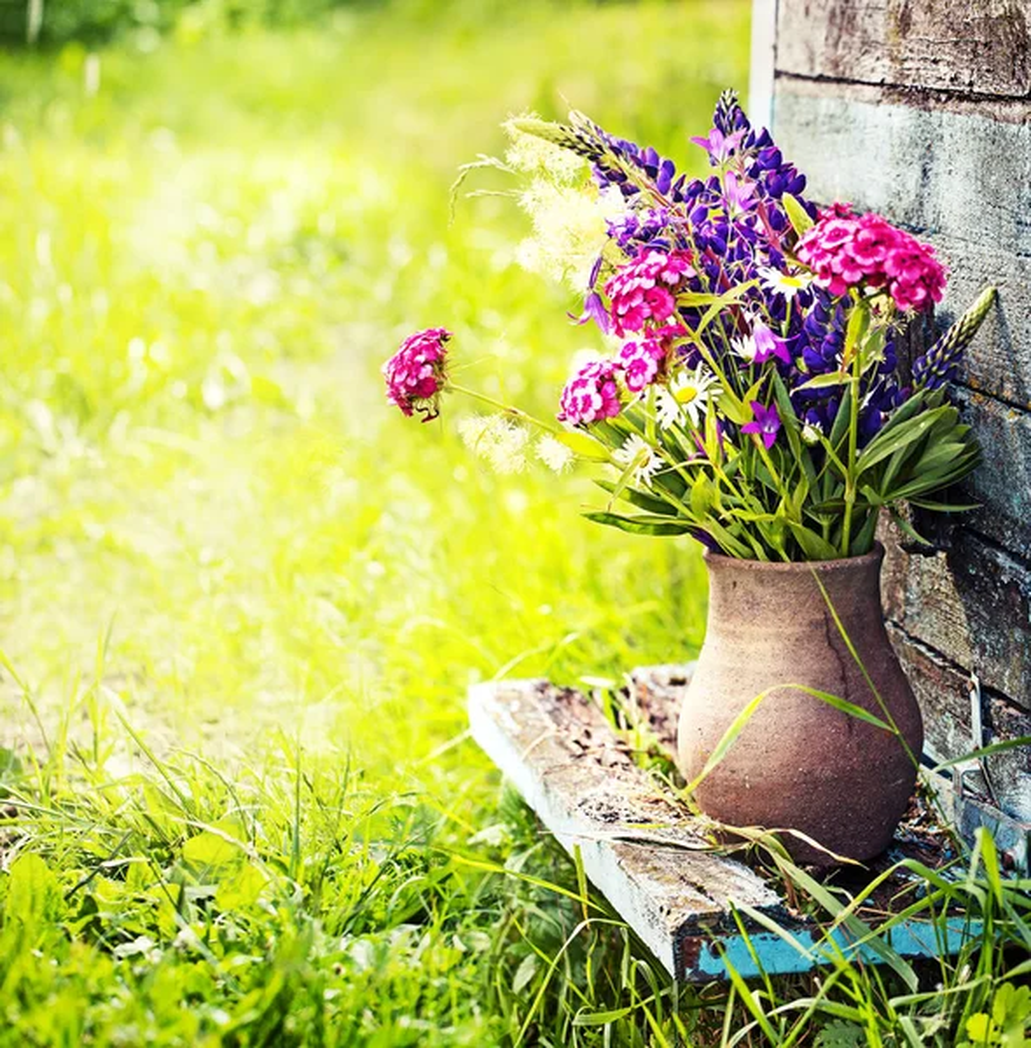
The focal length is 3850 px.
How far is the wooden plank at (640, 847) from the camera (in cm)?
254.0
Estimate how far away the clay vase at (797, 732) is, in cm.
246.7
